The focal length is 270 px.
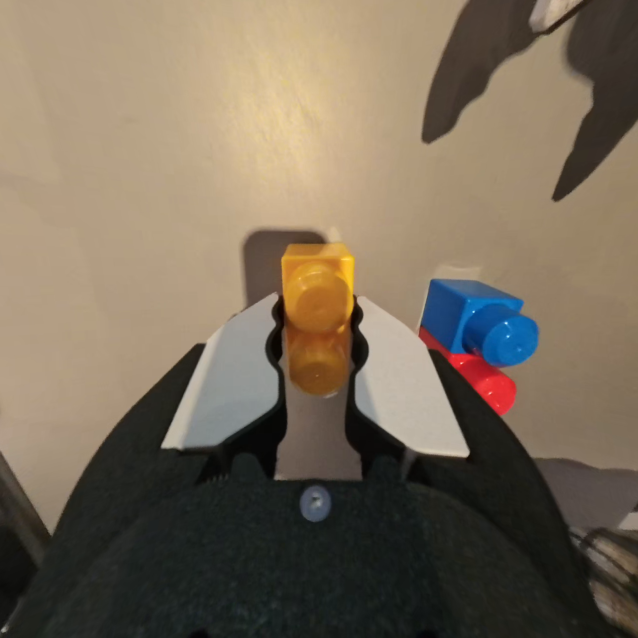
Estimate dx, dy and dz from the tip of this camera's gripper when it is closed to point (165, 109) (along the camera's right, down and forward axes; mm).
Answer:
(-68, -84, -25)

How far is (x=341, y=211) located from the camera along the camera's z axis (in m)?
0.144

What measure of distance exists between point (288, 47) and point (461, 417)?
0.518 ft

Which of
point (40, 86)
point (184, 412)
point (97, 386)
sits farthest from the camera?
point (97, 386)

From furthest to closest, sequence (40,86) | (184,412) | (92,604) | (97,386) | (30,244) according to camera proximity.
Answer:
(97,386) > (30,244) > (40,86) > (184,412) > (92,604)

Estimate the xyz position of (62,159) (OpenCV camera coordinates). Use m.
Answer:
(-0.117, -0.073, 0.123)

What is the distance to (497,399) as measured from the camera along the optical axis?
0.132 meters

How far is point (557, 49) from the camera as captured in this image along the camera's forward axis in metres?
0.125

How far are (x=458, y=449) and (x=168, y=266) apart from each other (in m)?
0.154

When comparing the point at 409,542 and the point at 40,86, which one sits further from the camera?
the point at 40,86

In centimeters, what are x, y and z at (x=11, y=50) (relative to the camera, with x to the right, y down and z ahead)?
(-12.2, -10.7, 10.6)

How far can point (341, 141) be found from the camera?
13.1 centimetres

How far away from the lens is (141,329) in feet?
0.521

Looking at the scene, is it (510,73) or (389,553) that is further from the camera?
(510,73)

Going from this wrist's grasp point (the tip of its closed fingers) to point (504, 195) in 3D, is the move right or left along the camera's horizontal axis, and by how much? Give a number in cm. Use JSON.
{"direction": "right", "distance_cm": 10.4}

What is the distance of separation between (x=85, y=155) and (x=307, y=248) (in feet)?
0.360

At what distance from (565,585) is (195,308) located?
0.168 metres

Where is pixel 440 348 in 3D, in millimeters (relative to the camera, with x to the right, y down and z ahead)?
(70, 17, 154)

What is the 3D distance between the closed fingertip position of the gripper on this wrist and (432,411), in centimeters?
8.6

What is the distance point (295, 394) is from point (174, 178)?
0.146 meters

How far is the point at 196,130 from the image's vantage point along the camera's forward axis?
12.3cm

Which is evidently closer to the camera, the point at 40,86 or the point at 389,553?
the point at 389,553

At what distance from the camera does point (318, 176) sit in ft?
0.448

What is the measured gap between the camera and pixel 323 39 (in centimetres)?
11.5

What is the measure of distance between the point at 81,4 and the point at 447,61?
0.500 feet

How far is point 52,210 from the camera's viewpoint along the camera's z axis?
0.427ft

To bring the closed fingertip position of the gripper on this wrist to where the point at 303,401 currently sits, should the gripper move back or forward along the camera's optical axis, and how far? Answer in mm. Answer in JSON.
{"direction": "forward", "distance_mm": 49}
